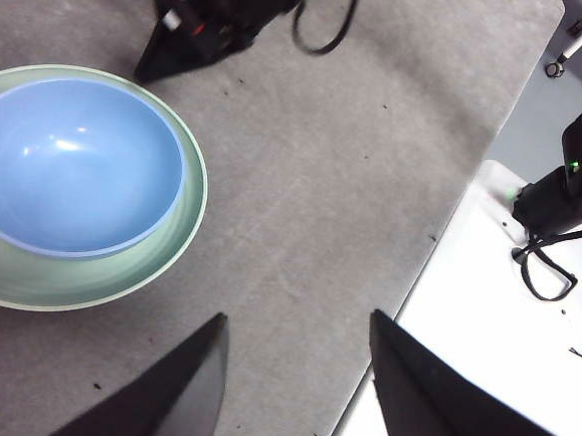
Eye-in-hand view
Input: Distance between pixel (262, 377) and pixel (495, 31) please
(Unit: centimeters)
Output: Roughly 59.7 centimeters in a straight line.
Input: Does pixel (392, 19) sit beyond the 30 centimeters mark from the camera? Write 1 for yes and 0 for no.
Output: 1
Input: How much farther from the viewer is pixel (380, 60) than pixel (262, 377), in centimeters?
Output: Pixel (380, 60) sits 20.4 centimeters further back.
